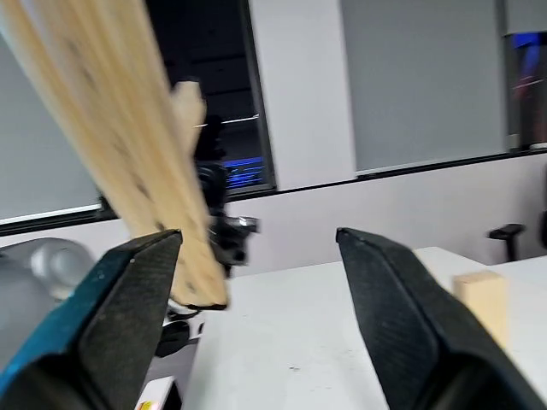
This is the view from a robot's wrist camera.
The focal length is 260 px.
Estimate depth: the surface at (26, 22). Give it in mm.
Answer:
98 millimetres
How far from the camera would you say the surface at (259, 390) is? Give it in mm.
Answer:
415 millimetres
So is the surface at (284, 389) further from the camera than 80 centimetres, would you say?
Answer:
No
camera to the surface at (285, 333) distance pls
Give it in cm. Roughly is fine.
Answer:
54 centimetres
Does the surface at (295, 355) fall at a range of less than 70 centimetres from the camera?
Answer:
Yes
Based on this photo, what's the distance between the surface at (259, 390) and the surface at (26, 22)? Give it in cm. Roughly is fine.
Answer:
48 centimetres
